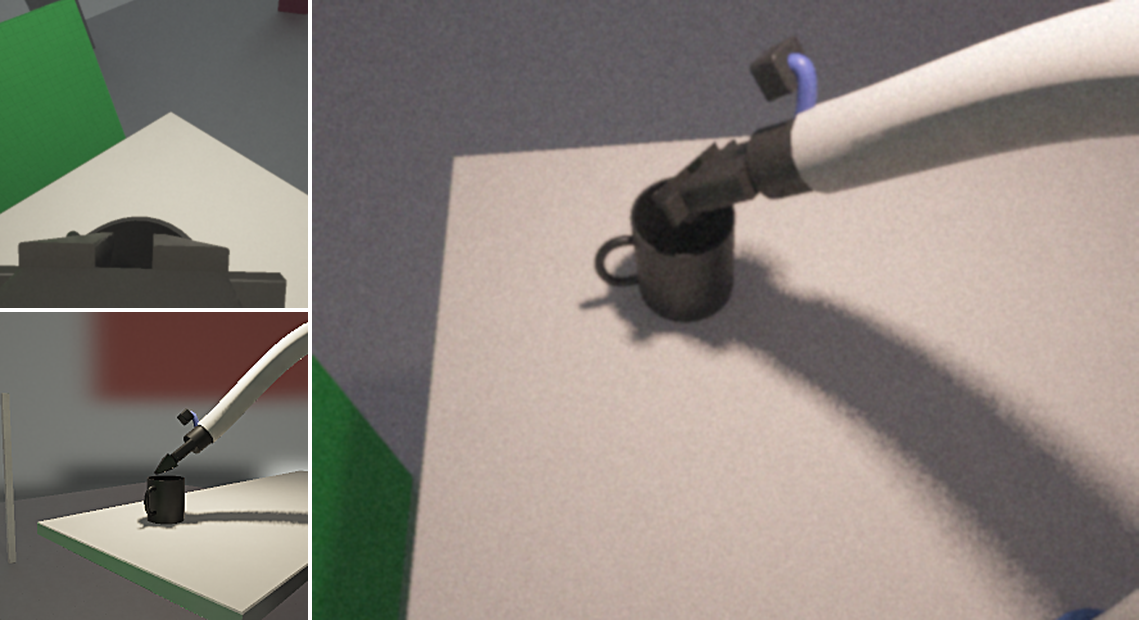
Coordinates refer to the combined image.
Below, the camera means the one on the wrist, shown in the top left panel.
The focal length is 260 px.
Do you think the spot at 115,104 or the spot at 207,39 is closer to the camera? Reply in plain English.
Going with the spot at 115,104.
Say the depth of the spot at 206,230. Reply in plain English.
It's 0.25 m away.
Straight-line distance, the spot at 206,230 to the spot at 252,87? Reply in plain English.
roughly 1.84 m
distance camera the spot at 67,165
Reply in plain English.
Approximately 0.71 m.
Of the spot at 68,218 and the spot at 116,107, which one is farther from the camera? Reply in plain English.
Farther: the spot at 116,107
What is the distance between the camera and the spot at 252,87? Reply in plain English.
About 1.88 m from the camera.
